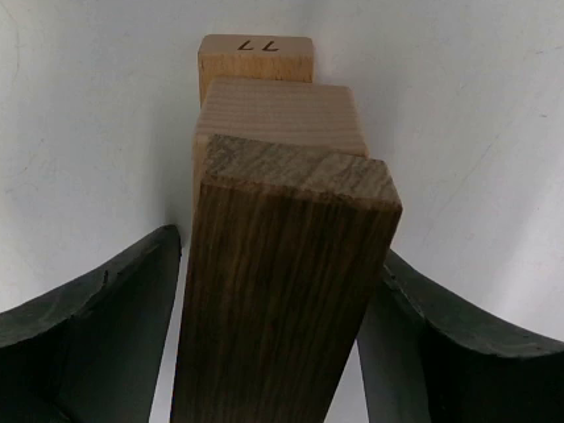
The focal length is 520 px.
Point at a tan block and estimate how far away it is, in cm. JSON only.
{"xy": [256, 52], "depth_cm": 11.0}
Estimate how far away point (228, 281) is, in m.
0.081
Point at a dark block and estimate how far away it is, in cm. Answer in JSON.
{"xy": [283, 301], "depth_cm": 8.3}
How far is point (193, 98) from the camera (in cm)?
12.7
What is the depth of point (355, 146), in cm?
8.7
